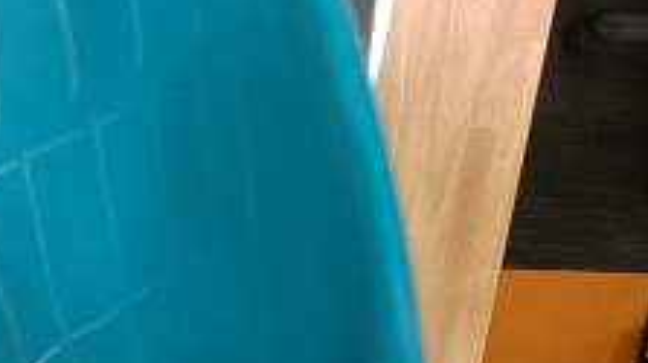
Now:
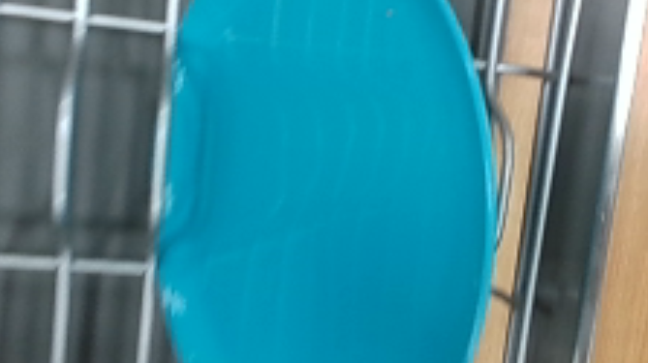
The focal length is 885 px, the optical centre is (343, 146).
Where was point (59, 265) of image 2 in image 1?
out of view
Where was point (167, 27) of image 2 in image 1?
out of view
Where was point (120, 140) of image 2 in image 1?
out of view
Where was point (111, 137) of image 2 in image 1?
out of view
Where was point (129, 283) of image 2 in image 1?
out of view
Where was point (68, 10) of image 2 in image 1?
out of view
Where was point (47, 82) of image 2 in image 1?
out of view
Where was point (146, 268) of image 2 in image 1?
out of view
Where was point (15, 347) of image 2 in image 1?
out of view
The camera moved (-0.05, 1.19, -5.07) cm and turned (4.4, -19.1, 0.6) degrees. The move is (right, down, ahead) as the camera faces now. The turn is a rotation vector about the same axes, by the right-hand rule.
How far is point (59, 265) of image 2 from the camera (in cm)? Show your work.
Match in image 1: out of view, so can't triangulate
Depth ≈ 32.9 cm
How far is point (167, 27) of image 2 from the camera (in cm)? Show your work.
Match in image 1: out of view, so can't triangulate
Depth ≈ 32.0 cm
